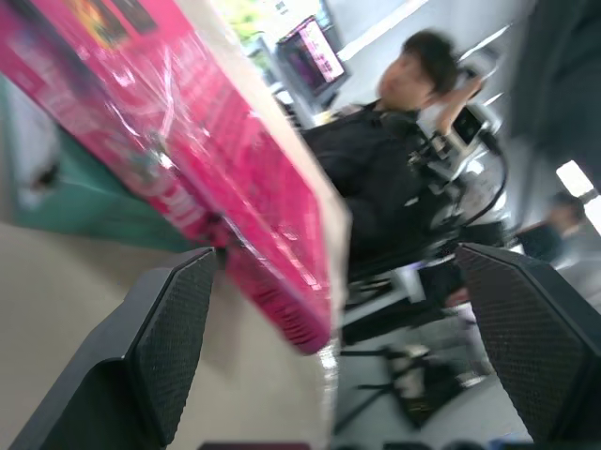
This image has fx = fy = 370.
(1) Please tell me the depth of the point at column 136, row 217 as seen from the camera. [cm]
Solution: It's about 17.4 centimetres away.
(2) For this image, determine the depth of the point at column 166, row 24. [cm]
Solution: It's 22.4 centimetres away.
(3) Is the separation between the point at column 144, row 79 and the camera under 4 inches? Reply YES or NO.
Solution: NO
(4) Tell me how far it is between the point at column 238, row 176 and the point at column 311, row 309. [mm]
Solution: roughly 84 millimetres
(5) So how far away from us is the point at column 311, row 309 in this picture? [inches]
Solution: Roughly 8.0 inches from the viewpoint.
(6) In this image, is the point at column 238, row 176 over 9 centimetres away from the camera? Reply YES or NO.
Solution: YES
